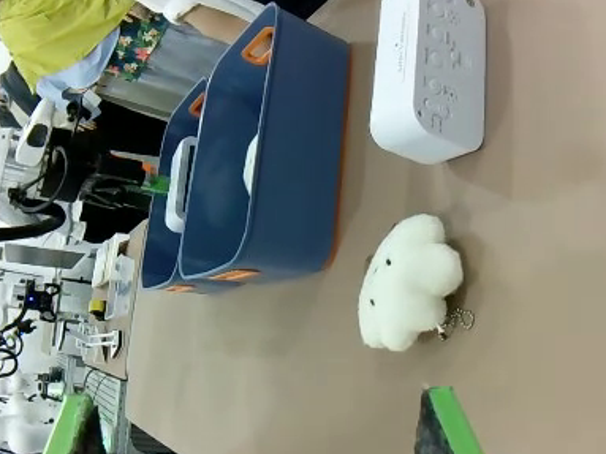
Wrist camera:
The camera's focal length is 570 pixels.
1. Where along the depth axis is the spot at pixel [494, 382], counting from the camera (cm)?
34.1
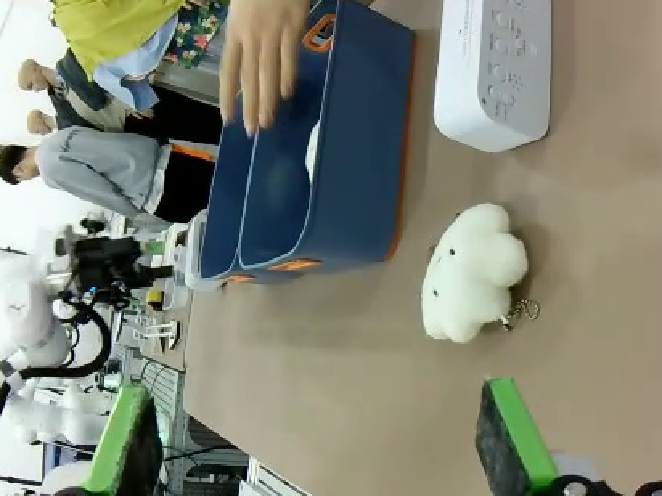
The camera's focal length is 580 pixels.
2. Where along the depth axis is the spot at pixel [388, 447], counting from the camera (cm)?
49.3
